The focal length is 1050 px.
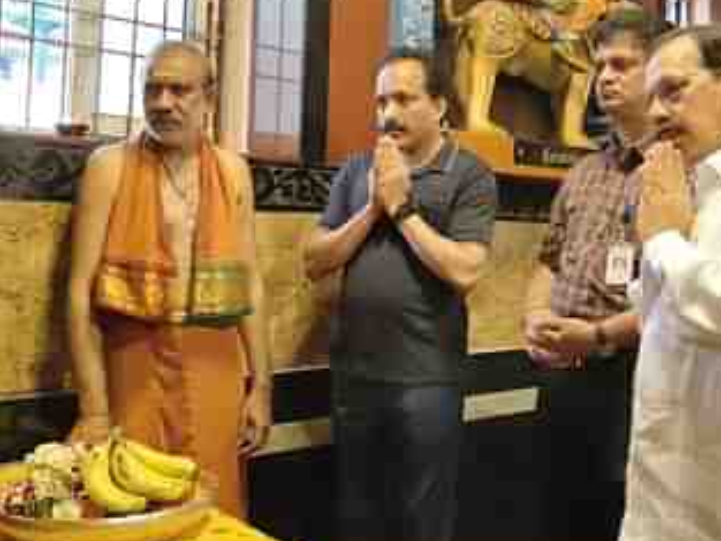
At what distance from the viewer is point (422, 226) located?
1.91 m

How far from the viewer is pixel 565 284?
1889 mm

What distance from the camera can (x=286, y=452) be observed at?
2.00m

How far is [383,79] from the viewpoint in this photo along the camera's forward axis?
1.91m

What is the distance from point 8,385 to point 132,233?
1.13 feet

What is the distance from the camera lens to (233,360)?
6.54 feet

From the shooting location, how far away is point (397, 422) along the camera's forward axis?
196 centimetres

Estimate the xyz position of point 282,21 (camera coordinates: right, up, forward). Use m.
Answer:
(-0.14, 0.46, 1.94)

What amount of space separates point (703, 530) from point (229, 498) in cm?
86

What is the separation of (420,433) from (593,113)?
0.67m

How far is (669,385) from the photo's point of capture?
1823mm

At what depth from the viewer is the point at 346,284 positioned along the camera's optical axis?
6.37ft

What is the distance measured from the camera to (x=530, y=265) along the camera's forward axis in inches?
74.8

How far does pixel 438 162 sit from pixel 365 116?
0.52 feet

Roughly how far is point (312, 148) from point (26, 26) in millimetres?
536

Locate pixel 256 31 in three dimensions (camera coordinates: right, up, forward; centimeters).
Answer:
(-19, 44, 194)

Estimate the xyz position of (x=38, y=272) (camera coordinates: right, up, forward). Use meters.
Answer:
(-0.57, 0.00, 1.96)

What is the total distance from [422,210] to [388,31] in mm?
337
